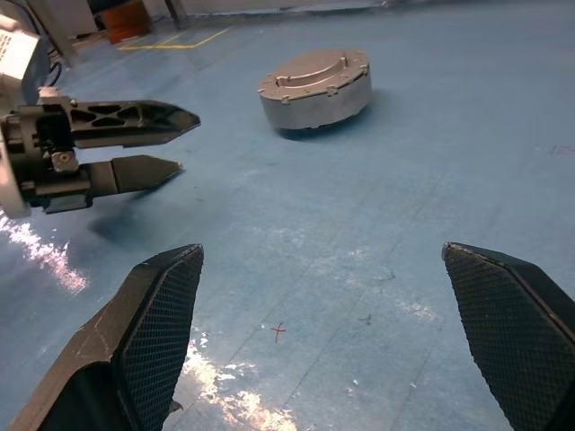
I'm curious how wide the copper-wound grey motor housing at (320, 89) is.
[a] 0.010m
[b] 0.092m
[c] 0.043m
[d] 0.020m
[b]
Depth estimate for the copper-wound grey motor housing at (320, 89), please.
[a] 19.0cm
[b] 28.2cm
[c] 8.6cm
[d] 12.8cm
[b]
